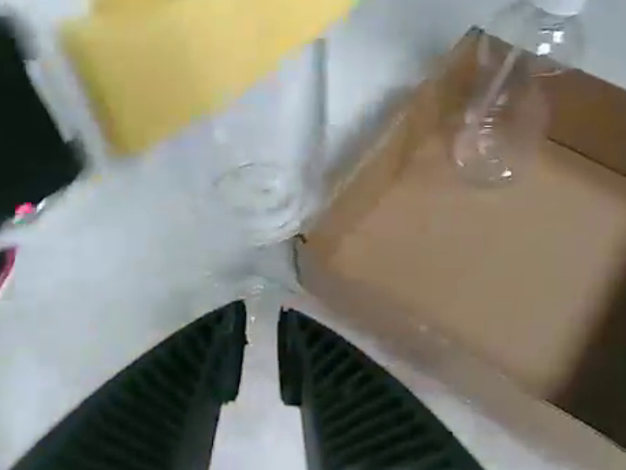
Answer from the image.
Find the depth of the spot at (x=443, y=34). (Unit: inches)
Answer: 14.9
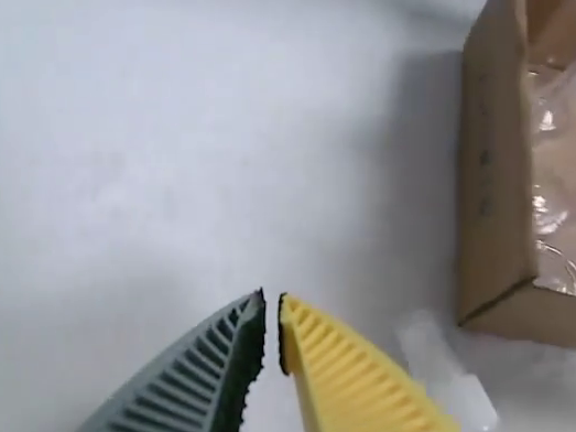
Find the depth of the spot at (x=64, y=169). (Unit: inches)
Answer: 8.4
